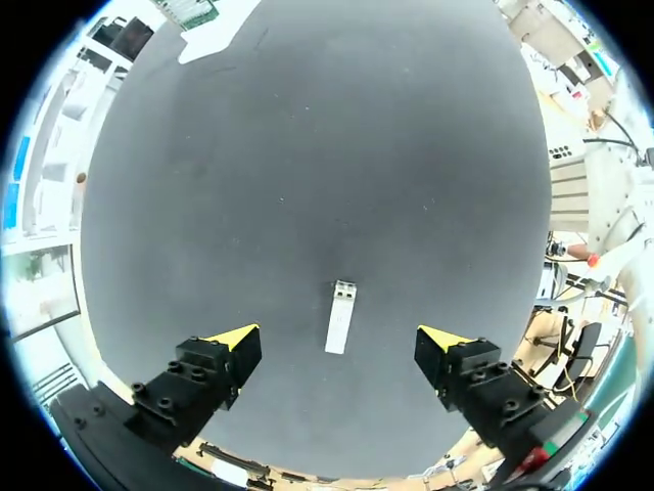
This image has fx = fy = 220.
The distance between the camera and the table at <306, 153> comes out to 14.4 centimetres.
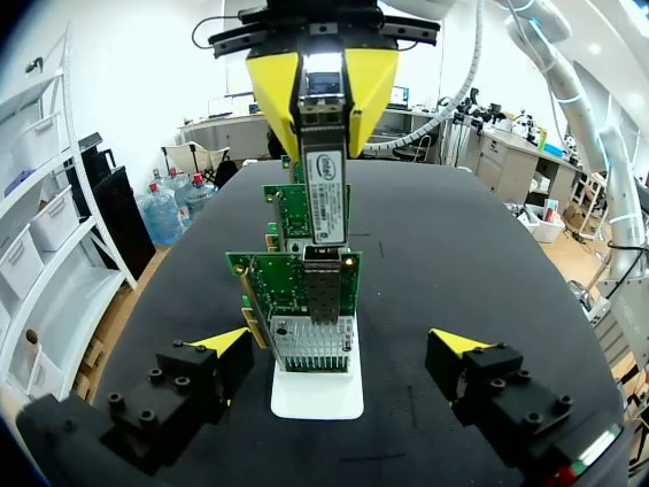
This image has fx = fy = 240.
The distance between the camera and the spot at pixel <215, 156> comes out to 195.2 centimetres.
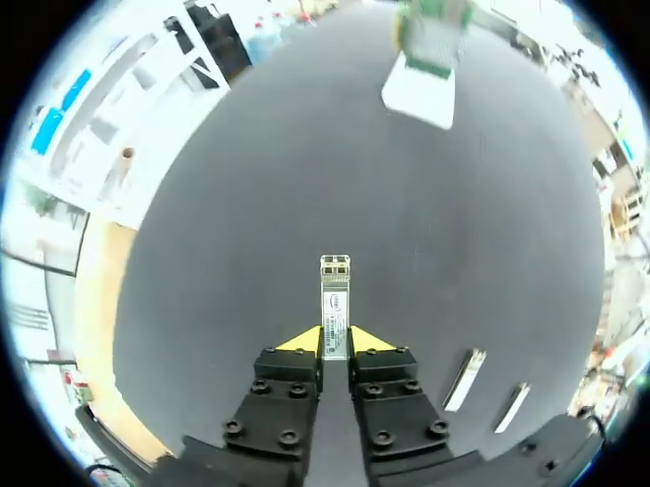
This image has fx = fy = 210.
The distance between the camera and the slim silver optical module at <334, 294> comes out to 10.5 centimetres.
